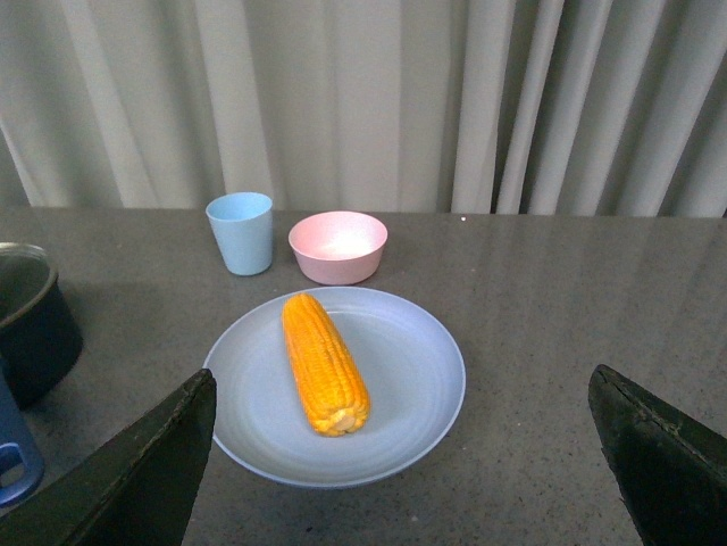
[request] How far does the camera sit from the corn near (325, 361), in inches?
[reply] 14.4 inches
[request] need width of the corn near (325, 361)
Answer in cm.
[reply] 5.0 centimeters
